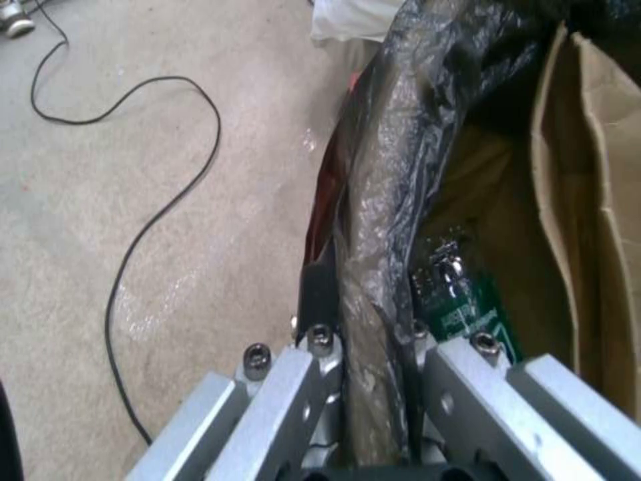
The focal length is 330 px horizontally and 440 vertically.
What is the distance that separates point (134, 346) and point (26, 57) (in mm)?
980

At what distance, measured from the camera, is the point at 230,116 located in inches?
32.40

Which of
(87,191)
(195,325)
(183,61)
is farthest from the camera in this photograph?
(183,61)

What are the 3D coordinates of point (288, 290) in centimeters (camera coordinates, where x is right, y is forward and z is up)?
(-5.3, 56.6, -6.1)

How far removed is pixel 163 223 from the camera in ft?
2.159

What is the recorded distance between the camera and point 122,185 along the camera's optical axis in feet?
2.367

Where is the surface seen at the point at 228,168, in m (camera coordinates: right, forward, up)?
(-0.201, 0.727, 0.126)

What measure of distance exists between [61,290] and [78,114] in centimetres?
45.4

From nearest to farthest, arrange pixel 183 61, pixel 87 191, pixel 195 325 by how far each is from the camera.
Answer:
pixel 195 325 → pixel 87 191 → pixel 183 61

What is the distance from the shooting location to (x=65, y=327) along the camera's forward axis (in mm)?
558

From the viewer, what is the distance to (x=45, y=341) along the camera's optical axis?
0.548 m

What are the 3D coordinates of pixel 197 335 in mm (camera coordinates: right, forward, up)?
(-198, 535, -113)

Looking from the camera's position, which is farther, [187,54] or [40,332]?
[187,54]

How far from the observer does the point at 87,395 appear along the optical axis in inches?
19.66

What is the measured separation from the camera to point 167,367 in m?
0.514

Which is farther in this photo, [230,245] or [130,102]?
[130,102]

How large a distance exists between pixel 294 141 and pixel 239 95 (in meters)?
0.220

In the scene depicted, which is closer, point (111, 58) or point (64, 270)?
point (64, 270)

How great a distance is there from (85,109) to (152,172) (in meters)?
0.326

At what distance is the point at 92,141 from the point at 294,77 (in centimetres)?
52.7

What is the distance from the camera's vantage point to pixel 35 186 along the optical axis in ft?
2.418

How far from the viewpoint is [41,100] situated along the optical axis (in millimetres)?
903

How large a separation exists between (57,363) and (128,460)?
7.61 inches
